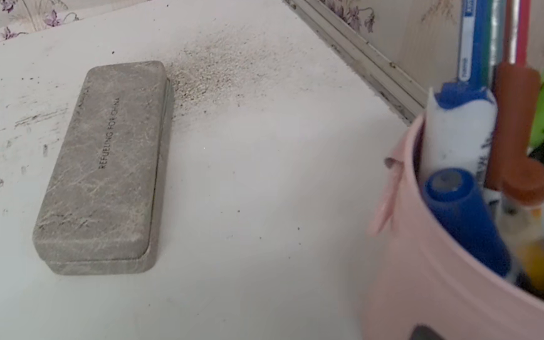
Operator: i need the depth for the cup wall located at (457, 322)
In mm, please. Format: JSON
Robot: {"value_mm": 155}
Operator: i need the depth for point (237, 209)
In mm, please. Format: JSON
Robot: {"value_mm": 283}
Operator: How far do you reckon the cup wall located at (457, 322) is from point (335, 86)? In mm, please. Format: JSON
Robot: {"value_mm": 235}
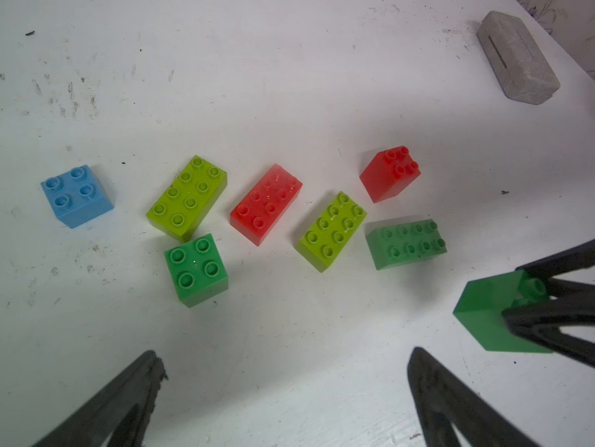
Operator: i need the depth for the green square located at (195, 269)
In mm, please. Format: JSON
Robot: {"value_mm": 157}
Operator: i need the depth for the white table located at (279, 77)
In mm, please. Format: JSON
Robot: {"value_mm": 298}
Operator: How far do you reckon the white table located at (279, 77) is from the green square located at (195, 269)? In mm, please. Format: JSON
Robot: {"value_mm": 242}
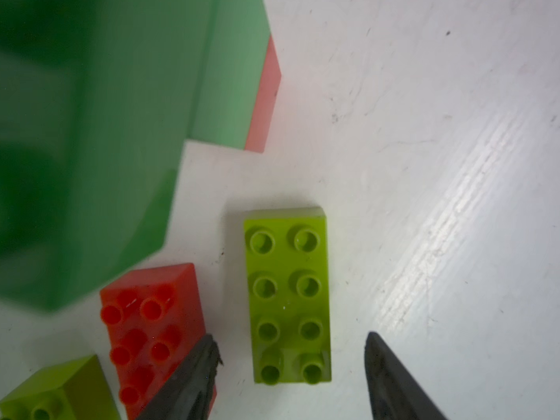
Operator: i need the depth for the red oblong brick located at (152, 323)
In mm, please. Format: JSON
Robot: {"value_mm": 113}
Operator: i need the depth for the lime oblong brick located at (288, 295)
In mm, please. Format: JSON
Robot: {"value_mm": 102}
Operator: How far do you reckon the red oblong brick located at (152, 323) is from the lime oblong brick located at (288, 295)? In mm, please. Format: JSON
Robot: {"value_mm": 57}
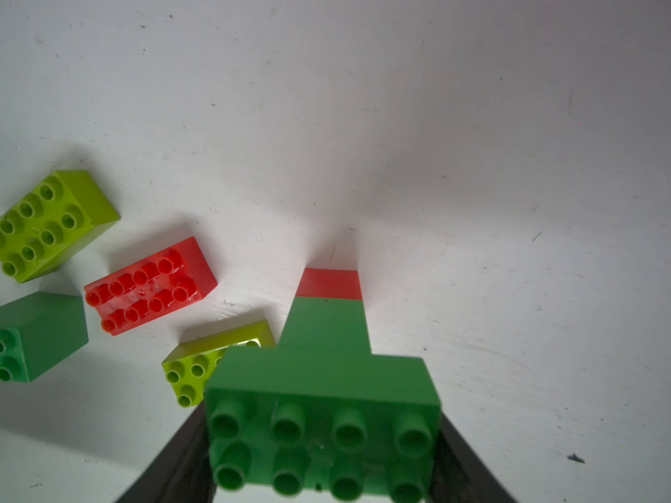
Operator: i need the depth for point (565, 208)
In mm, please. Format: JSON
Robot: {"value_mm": 153}
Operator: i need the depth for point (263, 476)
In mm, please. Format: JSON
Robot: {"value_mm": 71}
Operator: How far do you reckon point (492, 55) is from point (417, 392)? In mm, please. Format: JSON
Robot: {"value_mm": 142}
